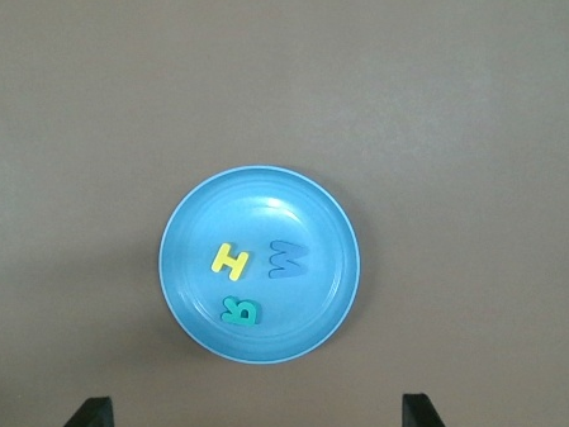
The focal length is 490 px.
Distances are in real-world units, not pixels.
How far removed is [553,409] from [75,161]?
55.9cm

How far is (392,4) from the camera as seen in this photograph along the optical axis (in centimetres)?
48.2

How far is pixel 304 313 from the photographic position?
1.631 ft

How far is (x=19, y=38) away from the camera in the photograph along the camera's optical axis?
19.70 inches

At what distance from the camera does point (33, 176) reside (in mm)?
509

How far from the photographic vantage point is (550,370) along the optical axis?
0.498m

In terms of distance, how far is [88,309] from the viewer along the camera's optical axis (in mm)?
516

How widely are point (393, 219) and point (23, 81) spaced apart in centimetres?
40.2

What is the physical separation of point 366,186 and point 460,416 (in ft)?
0.856

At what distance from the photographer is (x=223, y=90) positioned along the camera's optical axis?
49.5cm

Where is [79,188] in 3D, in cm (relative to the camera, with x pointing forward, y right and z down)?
(50.8, -21.1, -2.6)

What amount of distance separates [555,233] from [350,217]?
20.8 centimetres

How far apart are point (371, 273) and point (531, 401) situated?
0.216 meters

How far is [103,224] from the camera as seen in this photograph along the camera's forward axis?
509mm

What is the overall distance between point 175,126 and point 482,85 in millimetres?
308

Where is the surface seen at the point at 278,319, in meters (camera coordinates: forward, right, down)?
(0.500, -0.006, 0.109)

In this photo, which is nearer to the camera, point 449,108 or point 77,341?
point 449,108

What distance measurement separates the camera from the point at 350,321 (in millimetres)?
504

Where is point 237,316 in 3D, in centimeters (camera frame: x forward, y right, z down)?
(49.8, -4.7, 10.5)
